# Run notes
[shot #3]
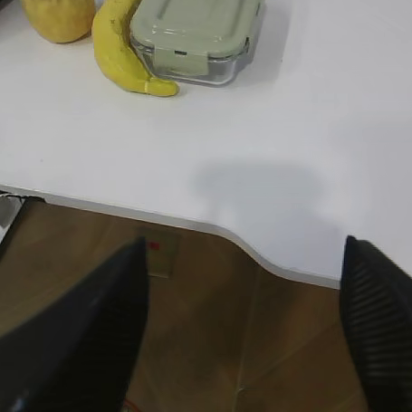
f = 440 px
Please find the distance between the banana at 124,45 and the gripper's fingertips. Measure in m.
0.327
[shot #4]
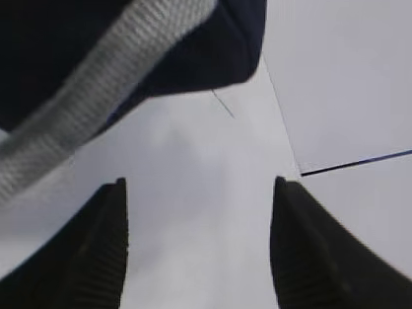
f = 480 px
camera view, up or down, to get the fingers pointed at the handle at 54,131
up
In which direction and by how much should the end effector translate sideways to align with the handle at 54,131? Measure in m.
0.039 left
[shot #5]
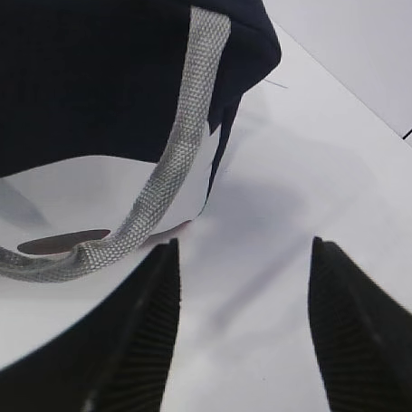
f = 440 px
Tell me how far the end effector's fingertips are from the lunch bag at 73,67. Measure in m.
0.125
